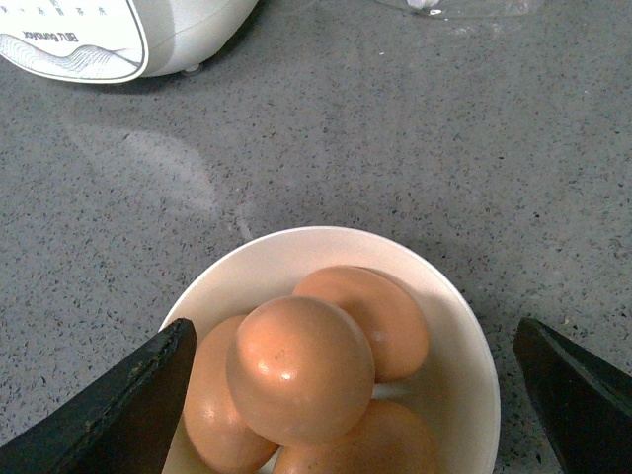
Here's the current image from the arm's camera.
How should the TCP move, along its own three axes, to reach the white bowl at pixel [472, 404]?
41 mm to the right, 36 mm down, 5 mm forward.
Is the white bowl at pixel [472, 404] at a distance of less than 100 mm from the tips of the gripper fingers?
Yes.
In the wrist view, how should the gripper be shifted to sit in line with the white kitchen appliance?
141 mm to the left, 56 mm up.
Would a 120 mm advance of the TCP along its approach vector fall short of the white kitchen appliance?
Yes.
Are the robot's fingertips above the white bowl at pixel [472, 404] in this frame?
Yes.
